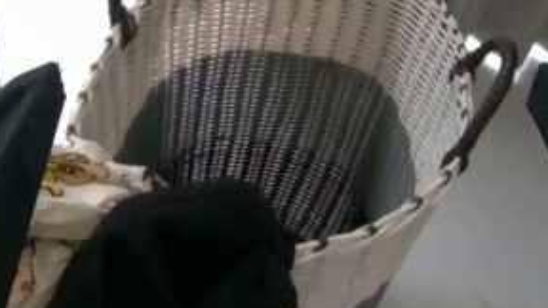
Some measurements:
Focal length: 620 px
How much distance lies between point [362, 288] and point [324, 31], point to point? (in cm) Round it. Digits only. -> 38
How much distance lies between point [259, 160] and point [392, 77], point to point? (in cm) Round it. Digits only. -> 24
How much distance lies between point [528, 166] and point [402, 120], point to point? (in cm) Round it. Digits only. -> 55
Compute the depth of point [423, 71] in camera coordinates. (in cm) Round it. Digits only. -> 70
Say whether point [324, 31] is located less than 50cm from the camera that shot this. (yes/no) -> No.
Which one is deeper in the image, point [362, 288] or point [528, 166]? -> point [528, 166]
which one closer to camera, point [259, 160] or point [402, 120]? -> point [402, 120]
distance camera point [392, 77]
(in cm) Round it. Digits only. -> 77
